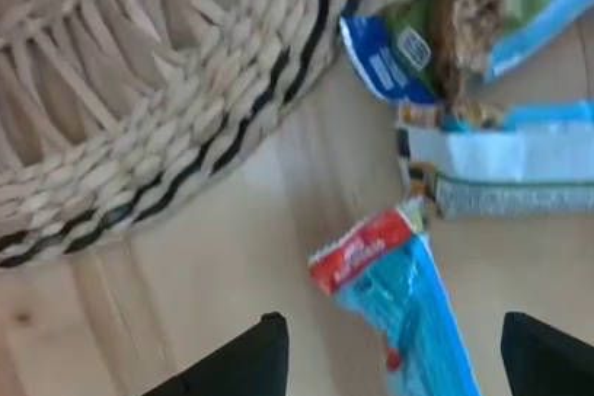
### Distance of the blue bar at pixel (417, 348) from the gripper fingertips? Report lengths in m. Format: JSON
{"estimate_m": 0.031}

